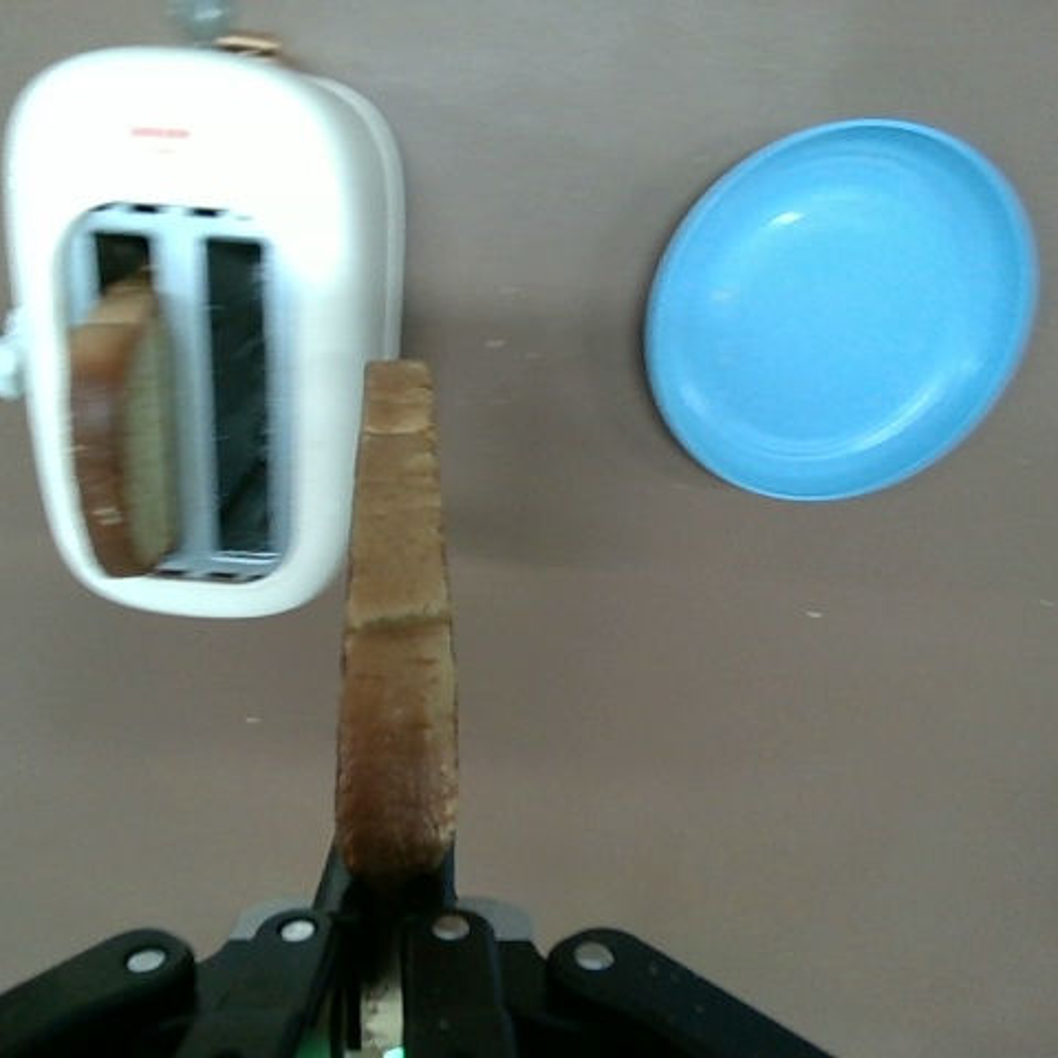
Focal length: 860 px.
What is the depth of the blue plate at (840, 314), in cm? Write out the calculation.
Actual span ≈ 20.0 cm
Edge pixels: (649, 309), (1032, 309)
Span in pixels = 1032 - 649 = 383 px
Depth = focal length × actual span / span in pixels = 860 × 20.0 / 383 = 44.9 cm
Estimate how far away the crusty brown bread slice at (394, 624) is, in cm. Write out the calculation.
Actual span ≈ 1.6 cm
Edge pixels: (347, 624), (450, 624)
Span in pixels = 450 - 347 = 103 px
Depth = focal length × actual span / span in pixels = 860 × 1.6 / 103 = 13.4 cm
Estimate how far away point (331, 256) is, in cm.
31.5
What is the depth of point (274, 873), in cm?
64.6
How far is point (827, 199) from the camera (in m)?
0.437
